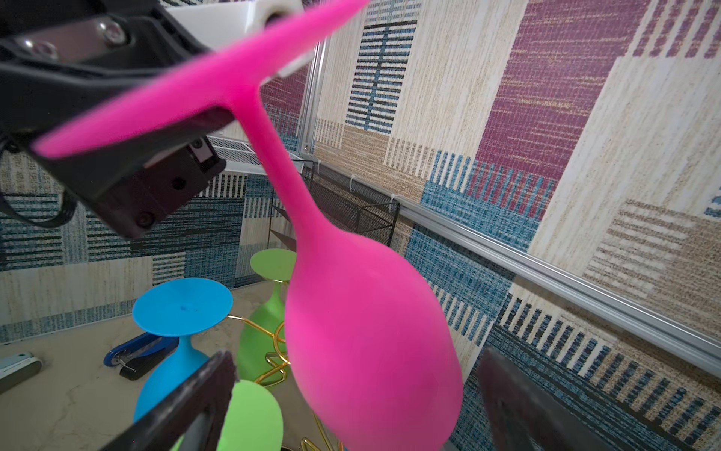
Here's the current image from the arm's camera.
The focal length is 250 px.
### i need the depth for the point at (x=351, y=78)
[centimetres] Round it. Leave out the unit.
66

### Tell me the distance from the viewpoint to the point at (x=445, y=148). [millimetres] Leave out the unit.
501

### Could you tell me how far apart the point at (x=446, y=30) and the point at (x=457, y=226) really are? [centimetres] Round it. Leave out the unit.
35

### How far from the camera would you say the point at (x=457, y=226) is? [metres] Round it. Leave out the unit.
0.45

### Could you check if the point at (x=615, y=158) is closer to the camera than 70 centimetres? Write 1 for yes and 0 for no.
1

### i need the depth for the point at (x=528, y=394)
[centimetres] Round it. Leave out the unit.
7

